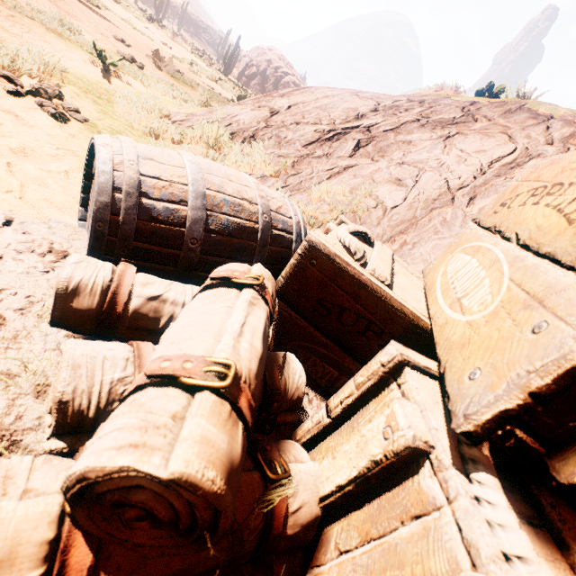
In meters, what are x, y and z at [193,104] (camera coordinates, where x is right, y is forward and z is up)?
(-1.72, 5.25, 3.34)

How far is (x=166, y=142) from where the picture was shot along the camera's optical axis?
349 cm

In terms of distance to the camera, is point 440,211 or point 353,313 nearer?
point 353,313

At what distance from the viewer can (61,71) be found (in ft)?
11.4

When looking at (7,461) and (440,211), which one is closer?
(7,461)

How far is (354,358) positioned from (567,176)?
2.73 ft

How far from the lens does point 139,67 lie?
263 inches

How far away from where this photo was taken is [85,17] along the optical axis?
7.95m

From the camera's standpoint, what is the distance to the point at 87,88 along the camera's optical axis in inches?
144

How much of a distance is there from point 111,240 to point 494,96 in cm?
568

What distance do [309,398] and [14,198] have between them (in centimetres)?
163

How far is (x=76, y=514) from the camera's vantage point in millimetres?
405

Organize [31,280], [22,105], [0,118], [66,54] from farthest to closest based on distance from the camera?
[66,54]
[22,105]
[0,118]
[31,280]

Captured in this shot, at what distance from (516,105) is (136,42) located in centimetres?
1172

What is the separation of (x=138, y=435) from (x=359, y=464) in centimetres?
47

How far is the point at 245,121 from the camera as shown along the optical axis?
3.93 meters

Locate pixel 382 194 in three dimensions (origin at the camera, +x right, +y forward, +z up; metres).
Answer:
(0.94, 2.86, 0.92)

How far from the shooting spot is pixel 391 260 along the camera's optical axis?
1.32 meters

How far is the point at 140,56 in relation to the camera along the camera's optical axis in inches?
323

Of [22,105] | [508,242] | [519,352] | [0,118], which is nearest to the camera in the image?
[519,352]

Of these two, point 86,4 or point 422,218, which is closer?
point 422,218

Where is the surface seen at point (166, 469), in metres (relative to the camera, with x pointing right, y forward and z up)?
(-0.16, 0.37, -0.23)

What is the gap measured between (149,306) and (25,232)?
2.70ft
